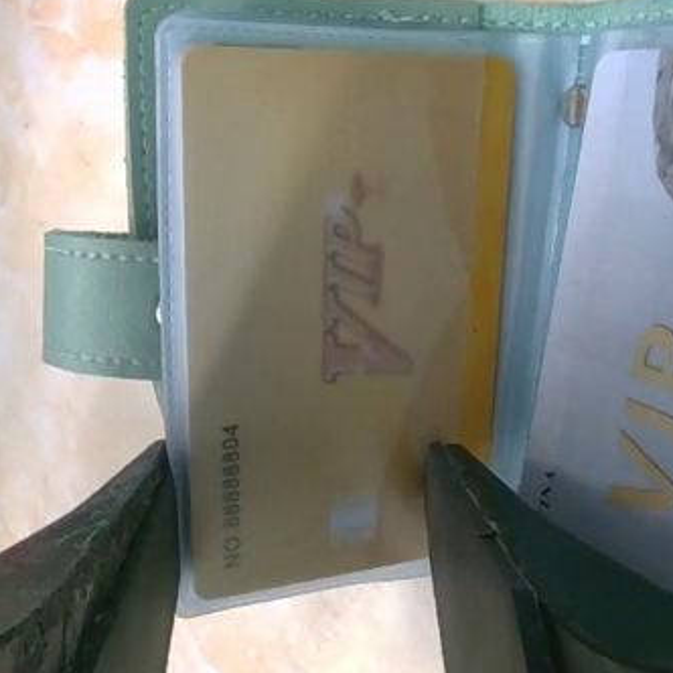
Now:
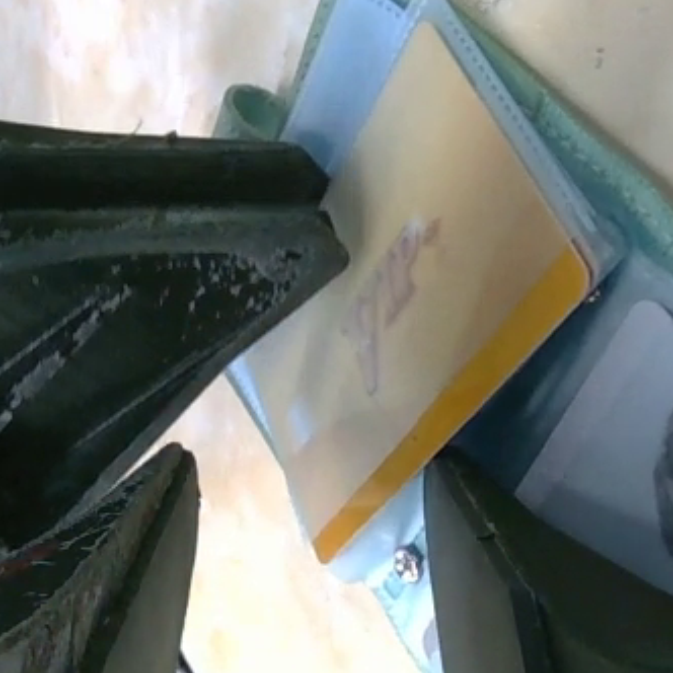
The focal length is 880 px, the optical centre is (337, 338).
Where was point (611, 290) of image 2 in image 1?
moved
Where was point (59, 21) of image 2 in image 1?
[19, 85]
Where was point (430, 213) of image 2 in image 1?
moved
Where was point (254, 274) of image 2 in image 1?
moved
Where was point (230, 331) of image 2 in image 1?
moved
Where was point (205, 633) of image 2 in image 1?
out of view
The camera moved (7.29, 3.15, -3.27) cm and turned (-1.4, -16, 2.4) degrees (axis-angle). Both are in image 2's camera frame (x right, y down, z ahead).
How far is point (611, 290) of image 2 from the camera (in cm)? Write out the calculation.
Match in image 1: it moved, so can't triangulate
Depth by eye ~ 11.3 cm
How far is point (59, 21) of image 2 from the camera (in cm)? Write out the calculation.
Match in image 1: (19, 85)
Lens distortion: small
Without the rotation = (19, 85) rotated by (1.4, 16, -2.4) degrees = (266, 85)
Parallax in x = 266 - 59 = 207 px
Pixels from centre = 266 - 337 = -71 px
Depth = (focal length * move right - pixels from centre * move ahead) / parallax = (880 * 7.29 - (-71) * (-3.27)) / 207 = (6415.2 - 232.17) / 207 = 6183.03 / 207 = 29.9 cm
